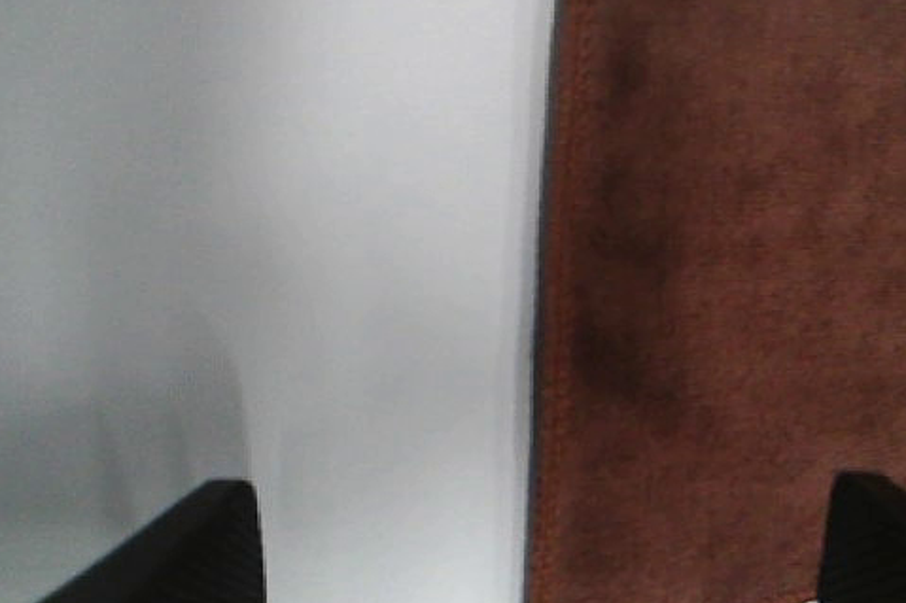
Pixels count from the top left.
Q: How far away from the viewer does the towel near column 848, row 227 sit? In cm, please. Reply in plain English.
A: Roughly 18.7 cm from the viewpoint.
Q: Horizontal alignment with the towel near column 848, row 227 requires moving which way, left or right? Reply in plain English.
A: Right.
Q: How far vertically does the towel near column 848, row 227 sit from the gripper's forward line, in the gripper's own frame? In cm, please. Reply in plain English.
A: Shift 2.0 cm up to line up.
